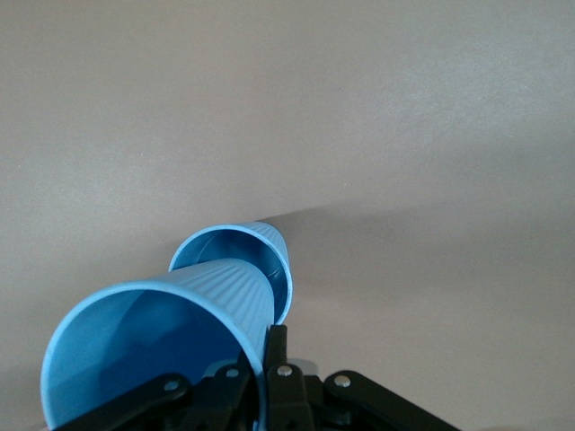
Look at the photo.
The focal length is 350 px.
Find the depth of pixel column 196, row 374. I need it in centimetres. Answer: Pixel column 196, row 374 lies at roughly 19.1 centimeters from the camera.
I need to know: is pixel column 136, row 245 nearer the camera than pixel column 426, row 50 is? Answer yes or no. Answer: No.
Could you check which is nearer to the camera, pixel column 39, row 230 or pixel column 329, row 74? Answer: Comparing pixel column 39, row 230 with pixel column 329, row 74, the nearer to the camera is pixel column 329, row 74.
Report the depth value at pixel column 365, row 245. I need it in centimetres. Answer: The range from the camera to pixel column 365, row 245 is 32.0 centimeters.
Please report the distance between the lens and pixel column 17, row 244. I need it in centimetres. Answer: Pixel column 17, row 244 sits 35.4 centimeters from the camera.
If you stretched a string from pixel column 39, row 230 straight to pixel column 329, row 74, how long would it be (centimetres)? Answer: The distance from pixel column 39, row 230 to pixel column 329, row 74 is 32.2 centimeters.
